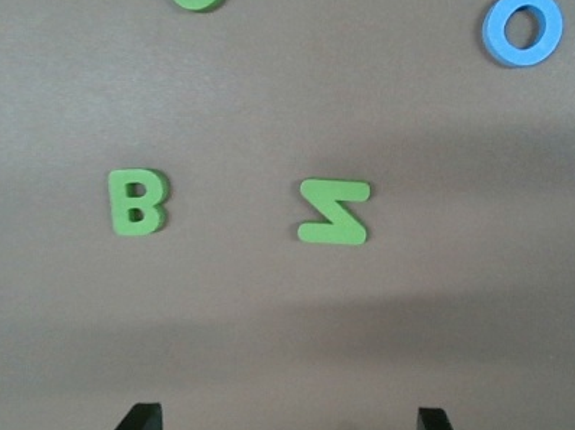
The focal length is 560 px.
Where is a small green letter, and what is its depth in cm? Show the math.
Location: (137, 212)
Endpoints: (138, 169), (138, 235)
Size in the image = 235 - 169 = 66 px
Actual size ≈ 3.1 cm
Distance from the camera = focal length × actual size / size in the image = 560 × 3.1 / 66 = 26.3 cm
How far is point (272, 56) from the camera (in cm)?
25.3
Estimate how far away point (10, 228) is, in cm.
26.8
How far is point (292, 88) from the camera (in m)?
0.26
